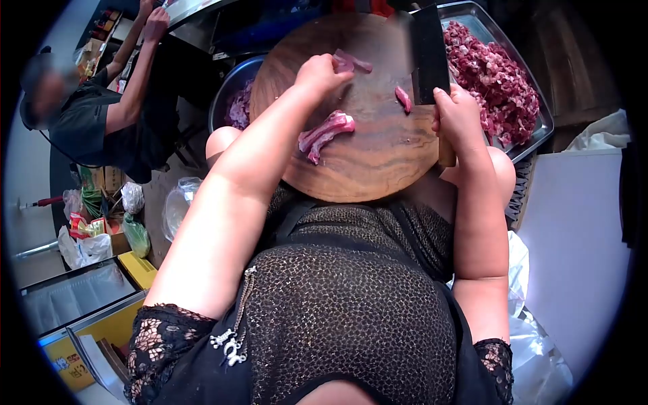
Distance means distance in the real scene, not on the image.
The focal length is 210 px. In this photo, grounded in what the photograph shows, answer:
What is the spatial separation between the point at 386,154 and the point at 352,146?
0.231 feet

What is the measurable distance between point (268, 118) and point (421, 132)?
11.39 inches

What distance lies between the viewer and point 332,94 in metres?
0.40

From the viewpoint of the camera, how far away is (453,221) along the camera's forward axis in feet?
0.95

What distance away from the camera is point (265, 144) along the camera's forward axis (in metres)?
0.25

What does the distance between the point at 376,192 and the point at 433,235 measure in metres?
0.14

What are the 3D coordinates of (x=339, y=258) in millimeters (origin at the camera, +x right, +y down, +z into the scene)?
(21, 68, 219)

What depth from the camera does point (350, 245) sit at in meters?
0.29

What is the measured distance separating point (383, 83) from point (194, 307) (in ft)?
1.54

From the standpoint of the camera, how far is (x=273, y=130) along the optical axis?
10.39 inches

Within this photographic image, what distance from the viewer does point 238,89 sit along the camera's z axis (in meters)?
0.82

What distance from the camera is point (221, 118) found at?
814 millimetres

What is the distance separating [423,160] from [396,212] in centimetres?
11.8

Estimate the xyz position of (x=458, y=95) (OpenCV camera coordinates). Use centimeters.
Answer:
(19.4, -14.2, 22.0)

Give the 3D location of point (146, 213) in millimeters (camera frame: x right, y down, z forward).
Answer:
(-1306, 131, 1146)

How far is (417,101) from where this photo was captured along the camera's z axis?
32.1cm

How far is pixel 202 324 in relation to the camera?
0.13 meters

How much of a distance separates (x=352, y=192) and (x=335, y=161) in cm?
7.2
